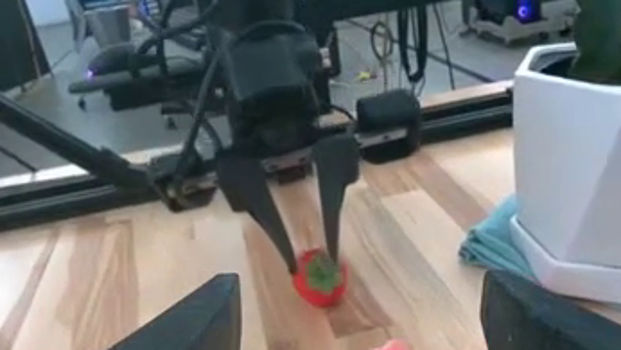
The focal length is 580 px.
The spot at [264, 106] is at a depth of 0.37 metres.
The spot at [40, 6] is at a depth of 5.00 metres.
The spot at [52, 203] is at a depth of 0.61 metres.
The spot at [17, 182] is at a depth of 0.72 metres.
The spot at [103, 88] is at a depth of 0.92 metres.
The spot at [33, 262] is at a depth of 0.53 metres.
